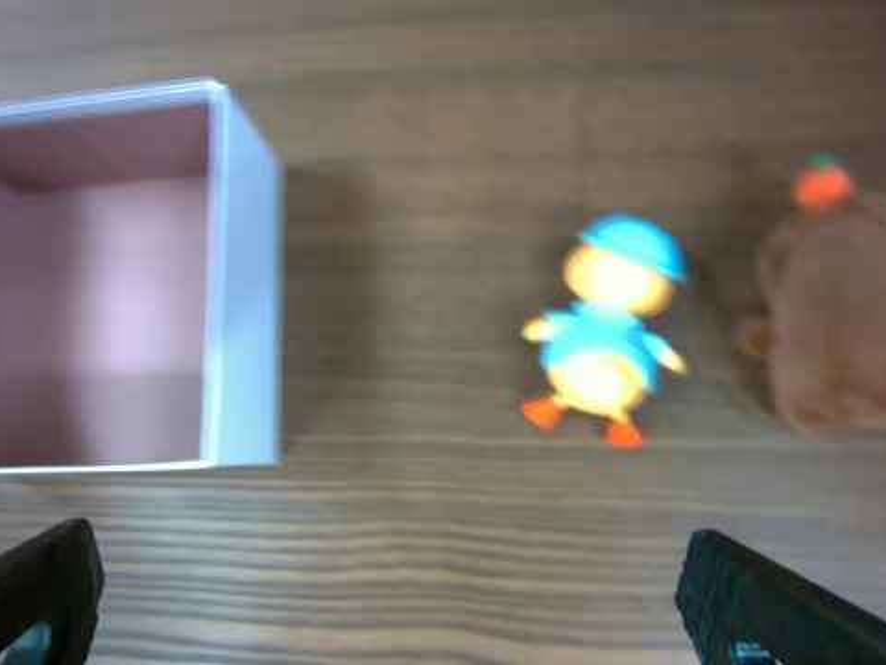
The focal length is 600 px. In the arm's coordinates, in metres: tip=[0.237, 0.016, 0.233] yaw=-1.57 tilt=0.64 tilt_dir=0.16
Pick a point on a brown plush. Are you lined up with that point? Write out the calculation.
Brown plush: pixel (875, 335)
Spot straight below the gripper: (453, 484)
Gap right in the image ≈ 0.181 m
Gap up in the image ≈ 0.066 m
Image right, in the arm's axes = (cos(yaw), sin(yaw)) = (cos(-1.57), sin(-1.57)) = (0.001, -1.000)
Image up, in the arm's axes = (-sin(yaw), cos(yaw)) = (1.000, 0.001)
Move = gap right * image right + gap up * image up = 0.181 * (0.001, -1.000) + 0.066 * (1.000, 0.001) = (0.066, -0.181) m
New position = tip + move = (0.237, 0.016) + (0.066, -0.181) = (0.303, -0.165) m
Distance to move = sqrt(0.066^2 + (-0.181)^2) = 0.193 m
Lined up (within 0.02 m)? 0.193 >= 0.02, so no
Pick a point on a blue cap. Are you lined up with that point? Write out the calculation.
Blue cap: pixel (621, 233)
Spot straight below the gripper: (453, 484)
Gap right in the image ≈ 0.087 m
Gap up in the image ≈ 0.125 m
Image right, in the arm's axes = (cos(yaw), sin(yaw)) = (cos(-1.57), sin(-1.57)) = (0.001, -1.000)
Image up, in the arm's axes = (-sin(yaw), cos(yaw)) = (1.000, 0.001)
Move = gap right * image right + gap up * image up = 0.087 * (0.001, -1.000) + 0.125 * (1.000, 0.001) = (0.125, -0.087) m
New position = tip + move = (0.237, 0.016) + (0.125, -0.087) = (0.362, -0.071) m
Distance to move = sqrt(0.125^2 + (-0.087)^2) = 0.152 m
Lined up (within 0.02 m)? 0.152 >= 0.02, so no
